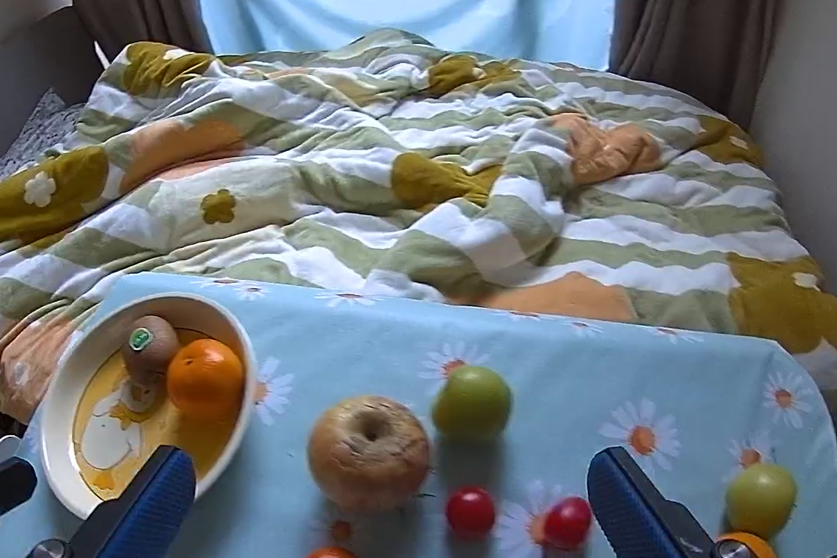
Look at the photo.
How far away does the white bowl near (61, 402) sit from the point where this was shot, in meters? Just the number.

0.323

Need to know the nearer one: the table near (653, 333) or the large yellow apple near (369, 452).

large yellow apple

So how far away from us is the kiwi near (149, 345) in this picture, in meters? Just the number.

0.327

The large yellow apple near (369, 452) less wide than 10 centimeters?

Yes.

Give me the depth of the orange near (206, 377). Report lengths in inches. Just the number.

11.7

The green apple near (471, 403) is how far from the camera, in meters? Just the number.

0.274

